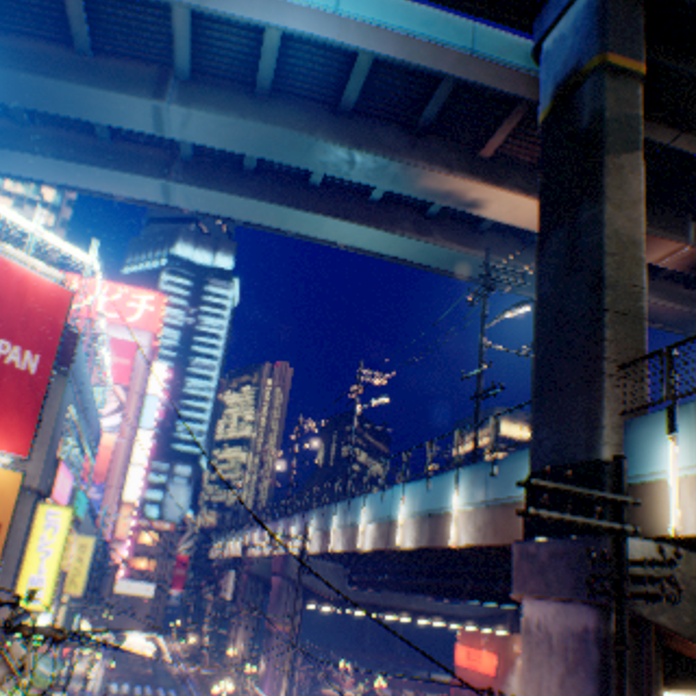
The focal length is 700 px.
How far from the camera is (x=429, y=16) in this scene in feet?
80.3

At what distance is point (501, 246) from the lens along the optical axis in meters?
33.7

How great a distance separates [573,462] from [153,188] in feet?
72.9

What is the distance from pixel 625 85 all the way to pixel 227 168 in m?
17.5

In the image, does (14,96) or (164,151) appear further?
(164,151)

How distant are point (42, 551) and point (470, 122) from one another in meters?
20.7

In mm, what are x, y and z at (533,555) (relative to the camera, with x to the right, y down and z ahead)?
(4366, 4879, 16674)

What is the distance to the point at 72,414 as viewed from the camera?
68.5 ft

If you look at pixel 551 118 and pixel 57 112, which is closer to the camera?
pixel 551 118

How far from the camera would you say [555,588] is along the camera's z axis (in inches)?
614

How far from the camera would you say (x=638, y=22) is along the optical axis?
19.6m

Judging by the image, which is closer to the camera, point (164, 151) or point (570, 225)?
point (570, 225)

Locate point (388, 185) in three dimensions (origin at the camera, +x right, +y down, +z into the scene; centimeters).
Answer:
(160, -662, 2825)

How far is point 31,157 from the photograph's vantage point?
29342 mm

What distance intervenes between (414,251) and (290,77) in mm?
11031

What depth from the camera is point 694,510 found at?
1332 centimetres

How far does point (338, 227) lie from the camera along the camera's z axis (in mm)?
31959

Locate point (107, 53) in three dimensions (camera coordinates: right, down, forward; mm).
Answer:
(-8825, -10826, 25037)

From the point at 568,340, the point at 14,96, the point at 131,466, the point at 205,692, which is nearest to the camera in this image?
the point at 568,340

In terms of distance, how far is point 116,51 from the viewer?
24740 millimetres

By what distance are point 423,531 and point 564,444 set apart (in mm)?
10122

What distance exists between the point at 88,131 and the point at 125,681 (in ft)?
119

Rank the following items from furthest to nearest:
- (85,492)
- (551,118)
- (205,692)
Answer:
1. (205,692)
2. (85,492)
3. (551,118)
